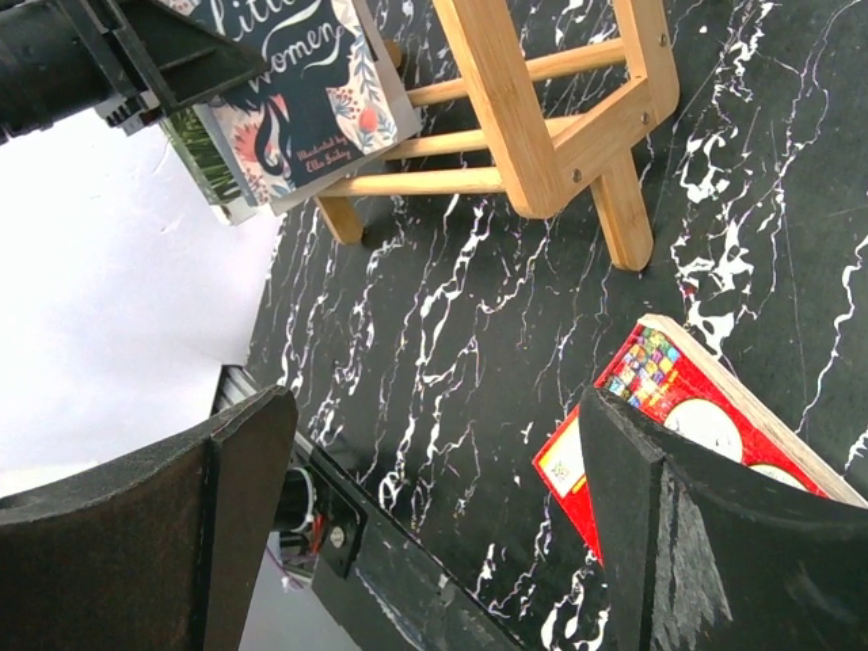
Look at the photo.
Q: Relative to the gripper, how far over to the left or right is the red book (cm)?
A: Right 11.9 cm
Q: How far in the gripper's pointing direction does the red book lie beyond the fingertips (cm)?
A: 10.5 cm
